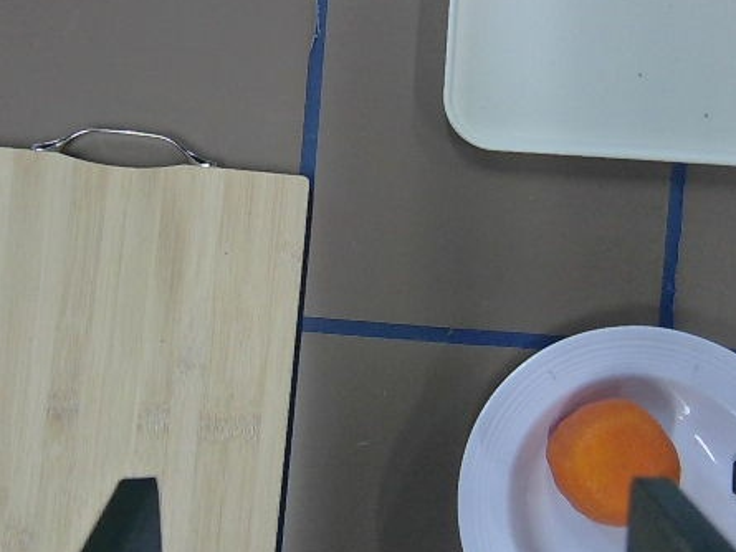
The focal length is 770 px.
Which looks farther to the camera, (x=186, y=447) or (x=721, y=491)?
(x=721, y=491)

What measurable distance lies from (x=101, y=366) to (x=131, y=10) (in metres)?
0.229

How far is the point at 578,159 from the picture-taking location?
20.05 inches

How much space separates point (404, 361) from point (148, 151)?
214 millimetres

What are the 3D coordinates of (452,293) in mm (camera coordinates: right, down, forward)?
(54, 11, 505)

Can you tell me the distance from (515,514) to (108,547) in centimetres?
39.7

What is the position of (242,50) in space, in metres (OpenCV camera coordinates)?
(-0.081, -0.147, 0.488)

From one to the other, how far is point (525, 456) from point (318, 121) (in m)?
0.247

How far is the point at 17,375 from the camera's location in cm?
46.7

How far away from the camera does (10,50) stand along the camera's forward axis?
474 mm

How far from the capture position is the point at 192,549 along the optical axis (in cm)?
48.1

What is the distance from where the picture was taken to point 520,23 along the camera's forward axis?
0.500 meters

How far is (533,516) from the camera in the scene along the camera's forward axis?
0.487m

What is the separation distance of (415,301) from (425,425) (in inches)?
3.18

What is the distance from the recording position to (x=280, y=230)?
0.480 metres

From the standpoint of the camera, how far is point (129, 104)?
0.482 meters

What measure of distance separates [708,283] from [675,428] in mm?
98

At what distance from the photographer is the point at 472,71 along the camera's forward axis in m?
0.498

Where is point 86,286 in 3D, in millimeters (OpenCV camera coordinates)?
(-176, 7, 470)

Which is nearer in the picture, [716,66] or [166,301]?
[166,301]
